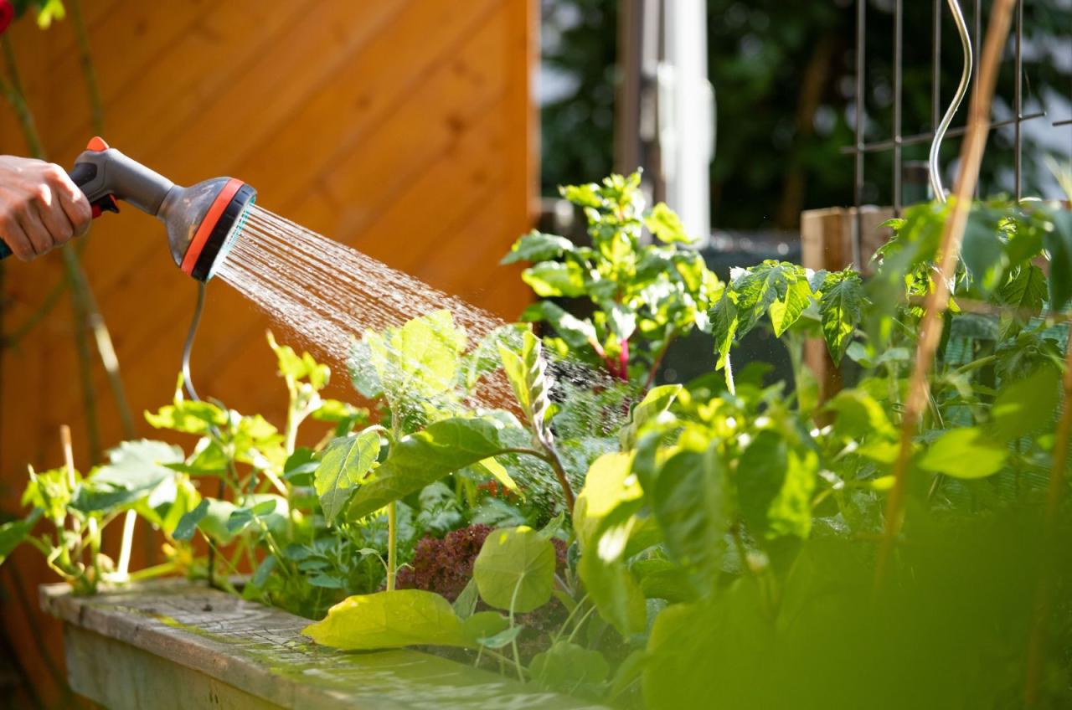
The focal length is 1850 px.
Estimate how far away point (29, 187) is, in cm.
136.8
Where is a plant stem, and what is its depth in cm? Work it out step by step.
Position in the image: (391, 544)
Edge pixels: (390, 591), (393, 501)
Size in the image = √((393 - 390)² + (591 - 501)²) = 90 px
True size ≈ 6.2 cm
Depth = focal length × true size / size in the image = 1850 × 6.2 / 90 = 127.4 cm
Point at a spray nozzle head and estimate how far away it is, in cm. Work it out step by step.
Position in the image: (205, 222)
Edge pixels: (178, 265), (233, 178)
Size in the image = √((233 - 178)² + (265 - 178)²) = 103 px
True size ≈ 7.5 cm
Depth = focal length × true size / size in the image = 1850 × 7.5 / 103 = 134.7 cm
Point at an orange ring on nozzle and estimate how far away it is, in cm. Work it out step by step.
Position in the image: (209, 224)
Edge pixels: (182, 271), (236, 178)
Size in the image = √((236 - 182)² + (271 - 178)²) = 108 px
True size ≈ 7.8 cm
Depth = focal length × true size / size in the image = 1850 × 7.8 / 108 = 133.6 cm
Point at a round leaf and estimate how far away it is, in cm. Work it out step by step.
Position in the image: (515, 569)
Edge pixels: (509, 608), (521, 526)
Size in the image = √((521 - 509)² + (608 - 526)²) = 83 px
True size ≈ 5.3 cm
Depth = focal length × true size / size in the image = 1850 × 5.3 / 83 = 118.1 cm
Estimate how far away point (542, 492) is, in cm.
133.5
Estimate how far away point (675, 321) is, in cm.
156.8
